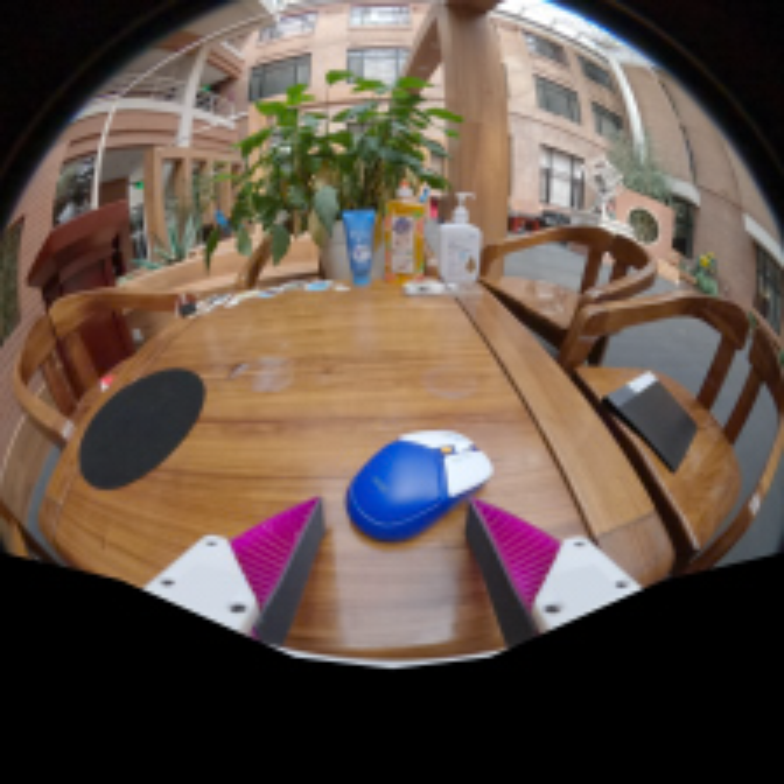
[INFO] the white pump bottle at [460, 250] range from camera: 0.56 m
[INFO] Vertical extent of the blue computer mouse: 0.04 m
